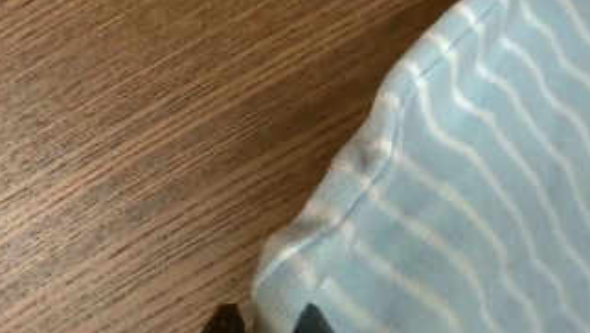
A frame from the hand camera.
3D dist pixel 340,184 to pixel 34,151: 7.8 cm
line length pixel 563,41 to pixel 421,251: 6.5 cm
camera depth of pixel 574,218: 15.8 cm
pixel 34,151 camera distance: 14.9 cm
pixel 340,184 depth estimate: 15.1 cm
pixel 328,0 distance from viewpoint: 14.8 cm
